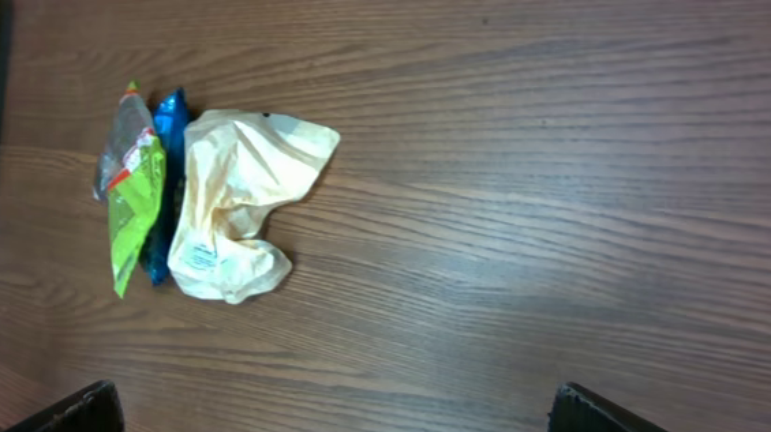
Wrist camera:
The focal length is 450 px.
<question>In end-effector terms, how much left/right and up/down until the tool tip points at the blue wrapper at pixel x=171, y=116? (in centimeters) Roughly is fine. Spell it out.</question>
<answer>left sixteen centimetres and up one centimetre</answer>
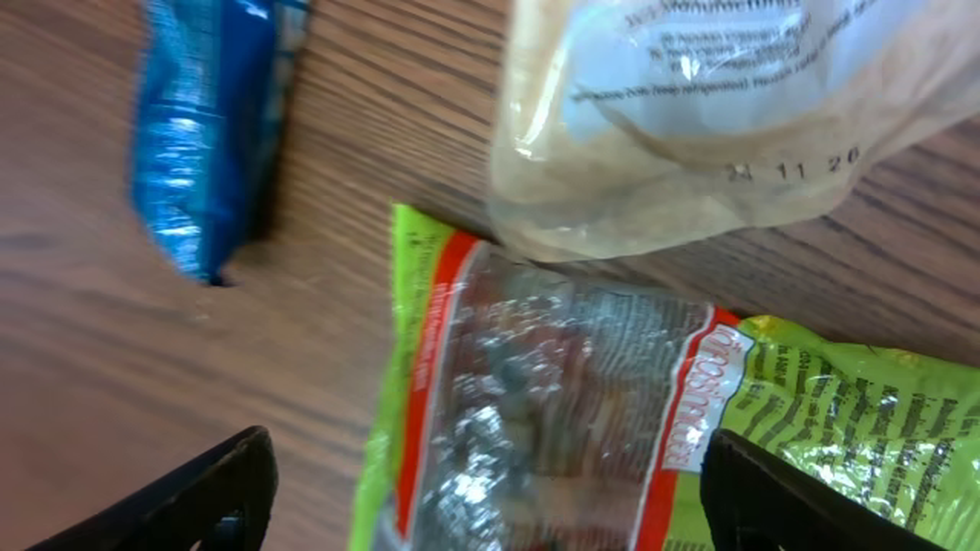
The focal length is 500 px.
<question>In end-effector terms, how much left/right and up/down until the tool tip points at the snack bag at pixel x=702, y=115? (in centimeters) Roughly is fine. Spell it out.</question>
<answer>right four centimetres and up six centimetres</answer>
